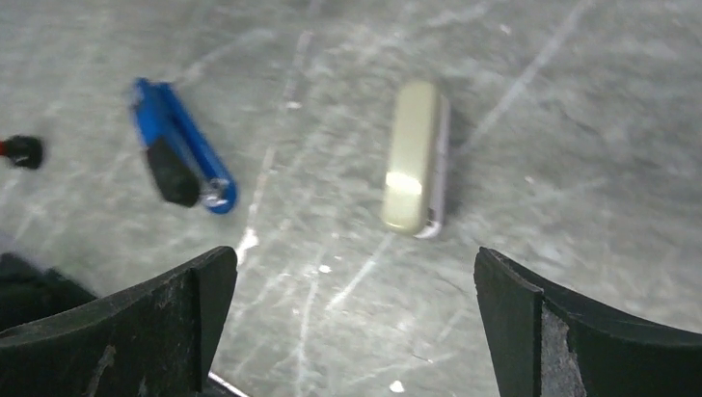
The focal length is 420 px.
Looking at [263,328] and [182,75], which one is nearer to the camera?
[263,328]

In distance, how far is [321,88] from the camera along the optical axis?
355 millimetres

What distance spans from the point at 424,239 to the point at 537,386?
0.730ft

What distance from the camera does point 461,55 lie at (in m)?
0.306

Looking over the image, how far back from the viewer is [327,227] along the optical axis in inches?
13.63

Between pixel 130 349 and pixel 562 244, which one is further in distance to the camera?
pixel 562 244

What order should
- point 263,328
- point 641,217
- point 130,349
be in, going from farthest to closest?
point 263,328 > point 641,217 > point 130,349

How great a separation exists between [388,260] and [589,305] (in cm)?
23.8

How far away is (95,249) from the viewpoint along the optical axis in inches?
18.38

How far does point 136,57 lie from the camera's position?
453 millimetres

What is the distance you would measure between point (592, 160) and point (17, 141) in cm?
59.0

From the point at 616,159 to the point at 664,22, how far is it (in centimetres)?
8.9

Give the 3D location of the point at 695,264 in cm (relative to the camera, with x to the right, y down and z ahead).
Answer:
(20.7, 4.0, 23.9)

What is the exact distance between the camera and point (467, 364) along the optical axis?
0.962 ft

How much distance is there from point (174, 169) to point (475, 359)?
0.897ft

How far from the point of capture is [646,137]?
253mm

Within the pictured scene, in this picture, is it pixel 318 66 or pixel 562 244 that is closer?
pixel 562 244

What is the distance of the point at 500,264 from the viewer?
0.117 meters

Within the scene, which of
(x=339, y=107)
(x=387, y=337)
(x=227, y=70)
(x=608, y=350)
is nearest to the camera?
(x=608, y=350)

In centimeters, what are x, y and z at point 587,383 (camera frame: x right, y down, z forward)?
(4.0, 3.1, 6.8)

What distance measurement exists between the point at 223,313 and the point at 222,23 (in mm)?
344

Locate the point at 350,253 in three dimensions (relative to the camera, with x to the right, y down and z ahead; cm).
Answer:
(0.0, 4.5, 33.6)

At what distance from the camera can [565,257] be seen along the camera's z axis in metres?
0.269
